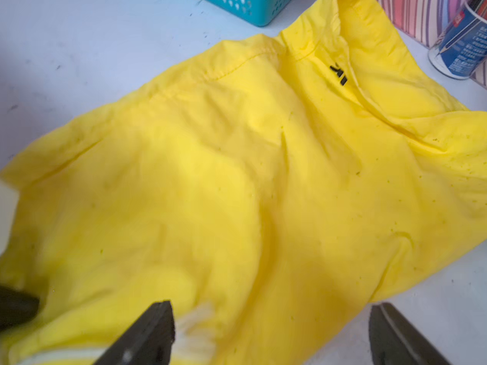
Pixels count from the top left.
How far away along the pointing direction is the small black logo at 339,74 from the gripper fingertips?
Approximately 25.9 centimetres.

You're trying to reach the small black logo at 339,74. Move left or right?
Right.

